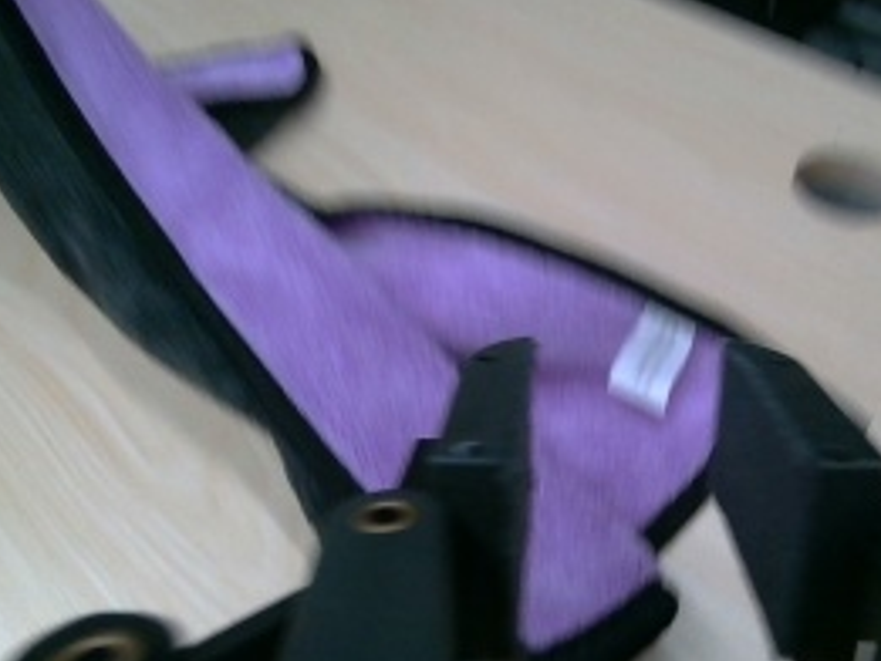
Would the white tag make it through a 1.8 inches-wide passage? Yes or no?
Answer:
yes
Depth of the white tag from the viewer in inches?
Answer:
10 inches
